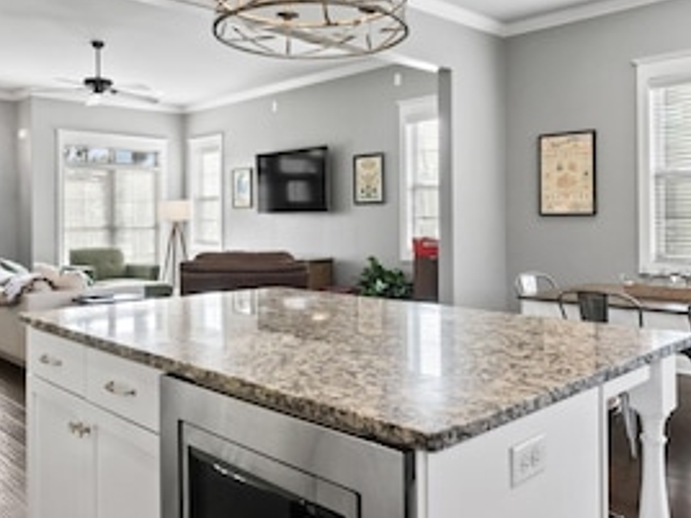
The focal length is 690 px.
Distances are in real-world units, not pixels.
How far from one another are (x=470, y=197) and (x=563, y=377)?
4.46 meters

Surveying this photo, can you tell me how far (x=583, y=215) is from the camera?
5.58 meters

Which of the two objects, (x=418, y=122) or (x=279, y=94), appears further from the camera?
(x=279, y=94)

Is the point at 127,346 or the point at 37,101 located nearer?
the point at 127,346

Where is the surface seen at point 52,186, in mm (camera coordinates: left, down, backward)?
(3852, -989, -9160)

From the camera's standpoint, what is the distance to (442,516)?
1156mm

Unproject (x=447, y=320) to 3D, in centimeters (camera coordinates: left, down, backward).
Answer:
(-33, 19, -227)

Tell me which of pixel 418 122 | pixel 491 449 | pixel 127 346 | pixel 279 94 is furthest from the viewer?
pixel 279 94

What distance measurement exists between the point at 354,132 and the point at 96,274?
397cm

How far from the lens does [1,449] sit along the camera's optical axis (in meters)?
3.83

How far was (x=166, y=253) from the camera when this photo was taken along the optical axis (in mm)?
10308

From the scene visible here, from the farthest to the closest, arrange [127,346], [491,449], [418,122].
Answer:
[418,122], [127,346], [491,449]

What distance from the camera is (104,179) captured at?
385 inches

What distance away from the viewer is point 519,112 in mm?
5991

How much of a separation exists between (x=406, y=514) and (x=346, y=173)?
6807 millimetres

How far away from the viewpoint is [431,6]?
209 inches

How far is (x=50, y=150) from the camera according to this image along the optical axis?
911cm

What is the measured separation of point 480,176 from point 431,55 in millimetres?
1157

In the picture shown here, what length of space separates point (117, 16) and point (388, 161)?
304 centimetres

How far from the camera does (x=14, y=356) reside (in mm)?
5800

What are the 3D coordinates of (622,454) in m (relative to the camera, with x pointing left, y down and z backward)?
(-1.43, 0.99, -3.62)

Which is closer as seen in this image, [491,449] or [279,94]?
[491,449]

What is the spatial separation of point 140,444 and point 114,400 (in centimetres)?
17
